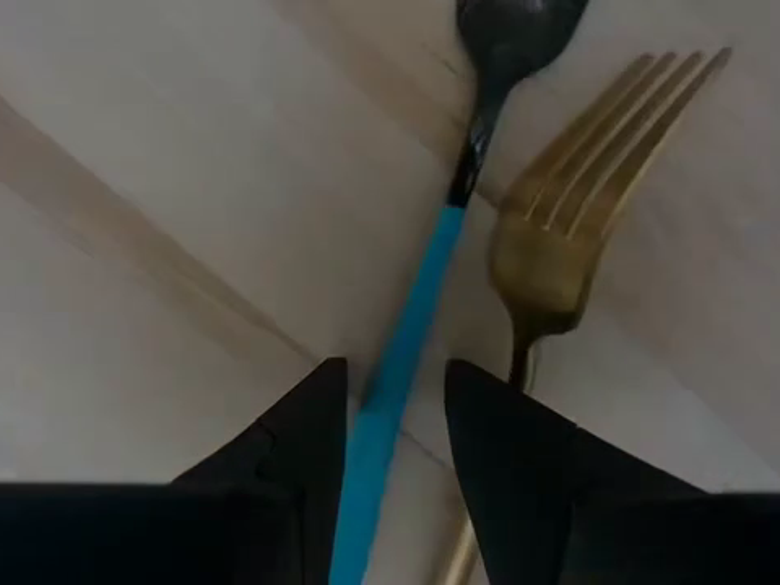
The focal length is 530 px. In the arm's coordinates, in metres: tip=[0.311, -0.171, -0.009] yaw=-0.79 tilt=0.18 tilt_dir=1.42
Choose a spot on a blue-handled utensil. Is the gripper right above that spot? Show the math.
Blue-handled utensil: pixel (403, 358)
Spot straight below the gripper: (406, 385)
Error right in the image ~ 0.000 m
Error up in the image ~ 0.006 m
Image right, in the arm's axes = (cos(yaw), sin(yaw)) = (cos(-0.79), sin(-0.79)) = (0.704, -0.710)
Image up, in the arm's axes = (-sin(yaw), cos(yaw)) = (0.710, 0.704)
Move = error right * image right + error up * image up = 0.000 * (0.704, -0.710) + 0.006 * (0.710, 0.704) = (0.004, 0.004) m
Goal = tip + move = (0.311, -0.171) + (0.004, 0.004) = (0.315, -0.167) m
Length of the move = sqrt(0.004**2 + 0.004**2) = 0.006 m
Lined up (within 0.02 m)? 0.006 < 0.02, so yes
